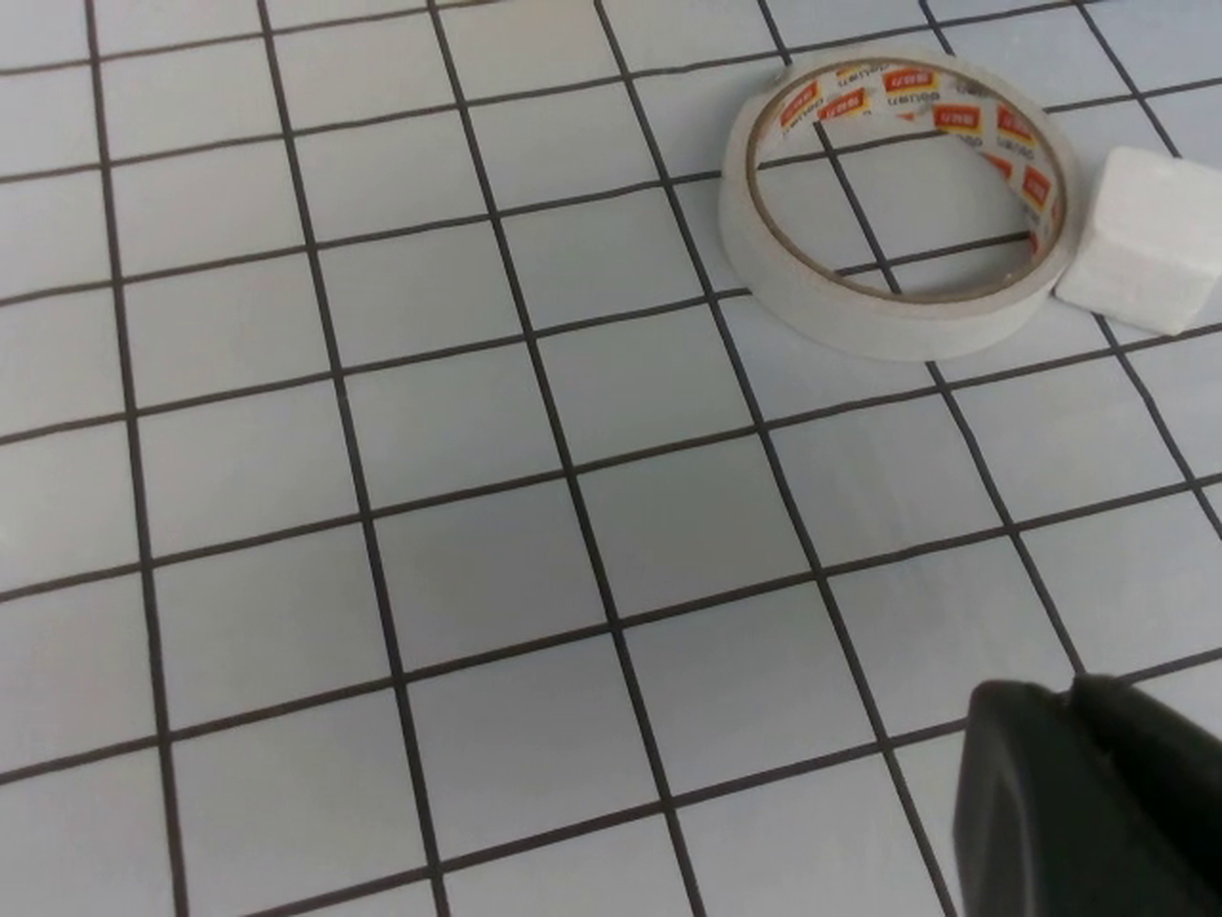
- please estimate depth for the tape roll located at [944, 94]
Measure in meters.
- ~0.369 meters
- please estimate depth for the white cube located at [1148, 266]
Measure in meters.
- ~0.325 meters
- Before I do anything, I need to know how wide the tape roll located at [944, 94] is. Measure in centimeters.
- ~10.4 centimeters
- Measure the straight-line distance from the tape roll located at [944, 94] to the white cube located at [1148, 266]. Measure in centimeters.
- ~8.8 centimeters
